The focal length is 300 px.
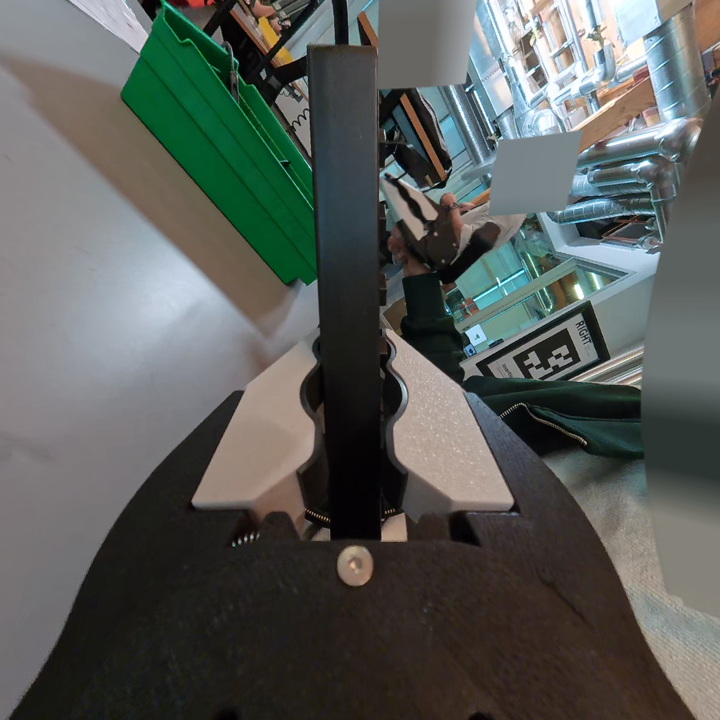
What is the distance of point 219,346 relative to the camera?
26.8cm

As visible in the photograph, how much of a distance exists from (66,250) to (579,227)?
496.5cm

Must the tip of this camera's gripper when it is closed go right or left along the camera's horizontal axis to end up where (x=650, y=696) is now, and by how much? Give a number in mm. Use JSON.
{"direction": "right", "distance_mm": 39}

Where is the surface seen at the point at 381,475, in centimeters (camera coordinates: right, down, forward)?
(0.7, 3.7, 9.7)

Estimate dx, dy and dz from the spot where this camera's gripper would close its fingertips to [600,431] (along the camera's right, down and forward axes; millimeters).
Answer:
(226, 81, 131)

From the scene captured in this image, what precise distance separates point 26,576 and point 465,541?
0.538 feet

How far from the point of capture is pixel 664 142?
1.861 m

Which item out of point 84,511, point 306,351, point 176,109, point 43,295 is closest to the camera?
point 306,351

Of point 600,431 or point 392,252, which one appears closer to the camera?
point 600,431

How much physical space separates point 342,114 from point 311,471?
98mm

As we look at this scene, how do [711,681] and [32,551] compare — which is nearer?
[32,551]

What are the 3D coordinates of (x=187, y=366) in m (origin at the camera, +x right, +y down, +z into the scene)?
(-0.129, 0.005, 0.227)

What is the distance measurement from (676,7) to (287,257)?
9.304 feet

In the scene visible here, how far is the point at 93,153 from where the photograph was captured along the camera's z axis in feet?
0.844

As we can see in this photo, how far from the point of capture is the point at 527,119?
11.780 ft

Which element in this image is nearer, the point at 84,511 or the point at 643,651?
the point at 643,651

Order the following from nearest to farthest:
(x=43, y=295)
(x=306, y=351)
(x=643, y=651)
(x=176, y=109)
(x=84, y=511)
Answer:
(x=643, y=651) → (x=306, y=351) → (x=84, y=511) → (x=43, y=295) → (x=176, y=109)

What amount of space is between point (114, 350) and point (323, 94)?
188 millimetres

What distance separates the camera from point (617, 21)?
187.9cm

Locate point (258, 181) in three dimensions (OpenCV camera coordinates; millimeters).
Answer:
(-124, -218, 369)

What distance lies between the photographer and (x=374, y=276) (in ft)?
0.318

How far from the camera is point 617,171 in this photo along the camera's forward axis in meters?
2.382

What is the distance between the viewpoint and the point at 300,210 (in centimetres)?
38.4

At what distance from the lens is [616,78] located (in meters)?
2.332

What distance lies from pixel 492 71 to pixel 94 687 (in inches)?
229.52

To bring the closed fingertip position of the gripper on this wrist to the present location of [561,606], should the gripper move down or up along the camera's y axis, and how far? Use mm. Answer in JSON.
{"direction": "down", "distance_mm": 52}

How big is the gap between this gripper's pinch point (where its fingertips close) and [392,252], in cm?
40.5
